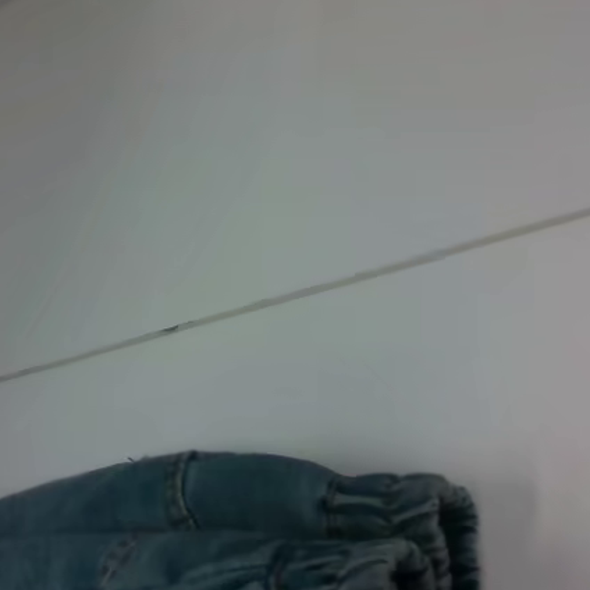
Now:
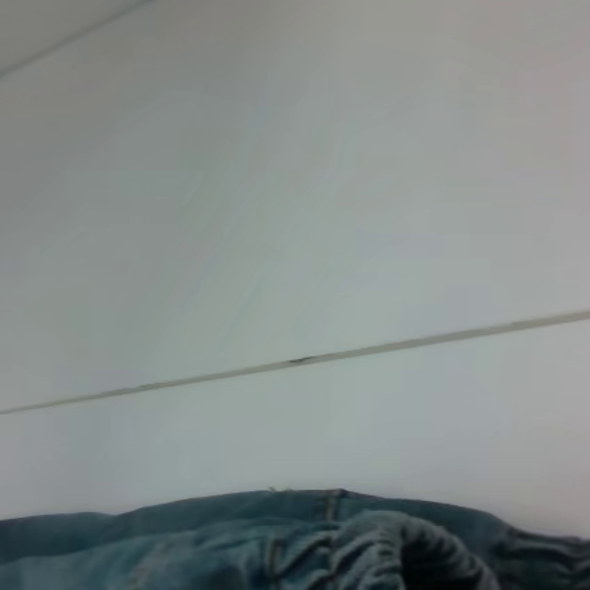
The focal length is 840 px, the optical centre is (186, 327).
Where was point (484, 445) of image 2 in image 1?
[328, 393]
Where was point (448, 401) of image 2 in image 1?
[297, 354]
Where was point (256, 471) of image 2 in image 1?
[123, 441]
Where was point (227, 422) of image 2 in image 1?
[97, 397]
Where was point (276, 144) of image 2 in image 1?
[142, 123]
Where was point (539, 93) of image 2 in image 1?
[378, 55]
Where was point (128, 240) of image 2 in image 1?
[4, 229]
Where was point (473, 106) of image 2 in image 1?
[320, 72]
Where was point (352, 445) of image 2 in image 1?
[211, 407]
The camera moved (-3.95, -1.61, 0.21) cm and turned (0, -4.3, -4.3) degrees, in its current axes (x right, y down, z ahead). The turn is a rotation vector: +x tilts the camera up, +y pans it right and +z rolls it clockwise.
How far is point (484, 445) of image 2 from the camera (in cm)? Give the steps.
Same point in image 1: (328, 393)
Lens distortion: small
Corrected for the turn = (328, 393) rotated by (0, 4.3, 4.3) degrees = (388, 407)
Disparity in x = 388 - 484 = -96 px
Pixels from centre = 388 - 186 = 202 px
Depth = (focal length · move right - pixels from centre · move ahead) / disparity = (840 · (-3.95) - 202 · 0.21) / (-96) = (-3318 - 42.42) / (-96) = -3360.42 / (-96) = 35.0 cm
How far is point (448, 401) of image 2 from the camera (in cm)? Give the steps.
Same point in image 1: (297, 354)
Lens distortion: small
Corrected for the turn = (297, 354) rotated by (0, 4.3, 4.3) degrees = (359, 365)
Disparity in x = 359 - 448 = -89 px
Pixels from centre = 359 - 186 = 173 px
Depth = (focal length · move right - pixels from centre · move ahead) / disparity = (840 · (-3.95) - 173 · 0.21) / (-89) = (-3318 - 36.33) / (-89) = -3354.33 / (-89) = 37.7 cm
